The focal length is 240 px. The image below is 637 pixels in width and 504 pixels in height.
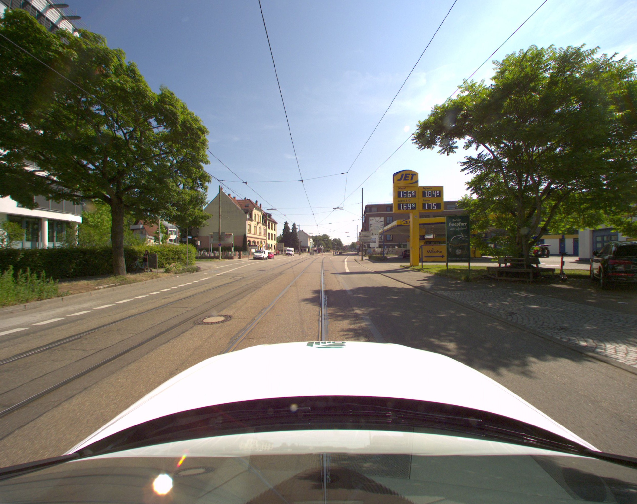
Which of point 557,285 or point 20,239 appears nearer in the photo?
point 557,285

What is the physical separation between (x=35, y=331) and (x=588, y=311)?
11.8m

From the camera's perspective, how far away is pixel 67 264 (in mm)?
12615

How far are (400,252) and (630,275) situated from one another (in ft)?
165

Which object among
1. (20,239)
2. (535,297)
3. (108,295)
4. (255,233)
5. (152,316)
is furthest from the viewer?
(255,233)

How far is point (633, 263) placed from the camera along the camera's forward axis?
725 centimetres

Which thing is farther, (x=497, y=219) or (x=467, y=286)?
(x=497, y=219)

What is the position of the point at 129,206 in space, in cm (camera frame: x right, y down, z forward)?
(-1058, -236, 1302)

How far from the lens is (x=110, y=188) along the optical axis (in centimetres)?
1005

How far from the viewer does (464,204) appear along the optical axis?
50.5 feet

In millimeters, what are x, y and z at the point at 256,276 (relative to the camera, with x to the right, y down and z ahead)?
(-3988, 1510, 14301)

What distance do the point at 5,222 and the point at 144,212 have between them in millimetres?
8185

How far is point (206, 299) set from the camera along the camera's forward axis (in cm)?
736

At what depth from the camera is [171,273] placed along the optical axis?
15.4 m

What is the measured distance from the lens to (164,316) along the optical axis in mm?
5493

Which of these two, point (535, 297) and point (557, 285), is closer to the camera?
point (535, 297)

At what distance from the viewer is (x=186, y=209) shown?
1551 cm

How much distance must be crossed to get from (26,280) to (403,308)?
11.7 m

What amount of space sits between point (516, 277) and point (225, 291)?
11976mm

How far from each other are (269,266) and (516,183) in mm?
19084

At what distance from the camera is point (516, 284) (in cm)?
949

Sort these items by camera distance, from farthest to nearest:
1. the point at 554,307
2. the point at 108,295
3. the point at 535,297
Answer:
the point at 108,295 > the point at 535,297 > the point at 554,307

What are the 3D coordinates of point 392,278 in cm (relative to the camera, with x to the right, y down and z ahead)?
(394, 153, 1344)
